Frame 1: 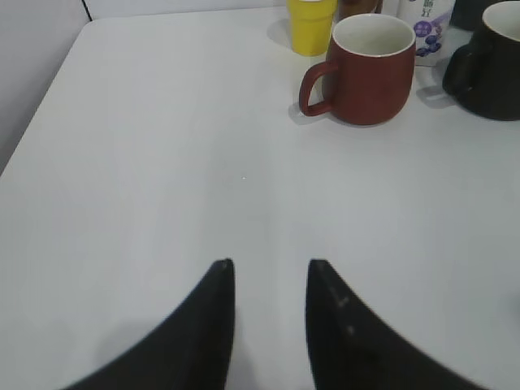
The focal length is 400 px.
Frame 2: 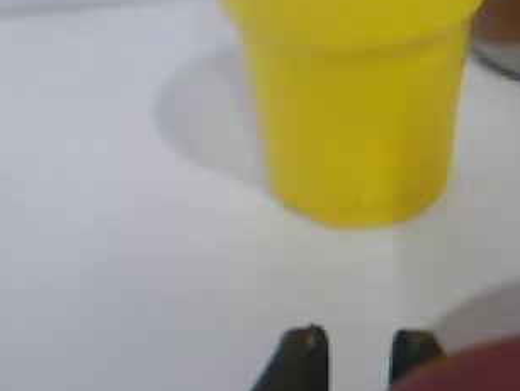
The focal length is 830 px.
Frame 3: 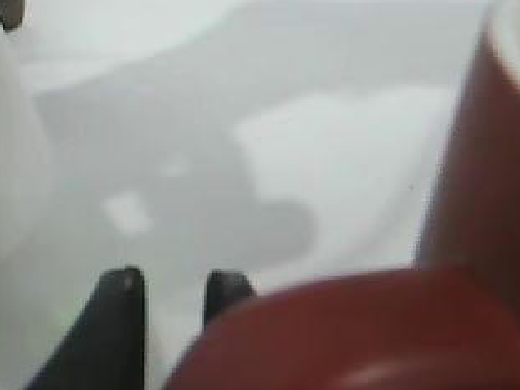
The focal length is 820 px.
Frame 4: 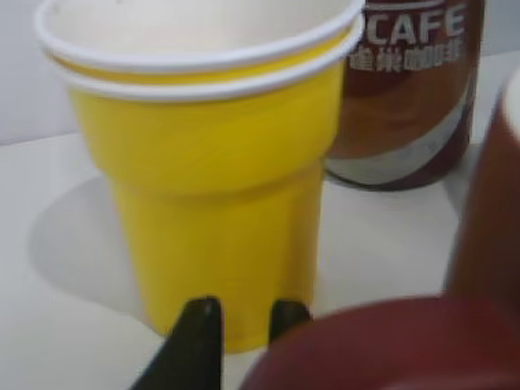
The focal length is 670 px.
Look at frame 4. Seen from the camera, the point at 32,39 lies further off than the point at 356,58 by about 5 cm.
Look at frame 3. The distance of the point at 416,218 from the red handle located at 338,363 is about 21 cm.
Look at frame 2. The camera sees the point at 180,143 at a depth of 23 cm.
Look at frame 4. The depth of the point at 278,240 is 15 cm.
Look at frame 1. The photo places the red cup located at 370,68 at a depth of 36 cm.
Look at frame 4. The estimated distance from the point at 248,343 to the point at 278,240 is 3 cm.
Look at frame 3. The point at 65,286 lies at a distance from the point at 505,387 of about 21 cm.
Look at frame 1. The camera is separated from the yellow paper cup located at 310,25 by 48 cm.
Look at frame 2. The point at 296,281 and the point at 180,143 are 7 cm apart.
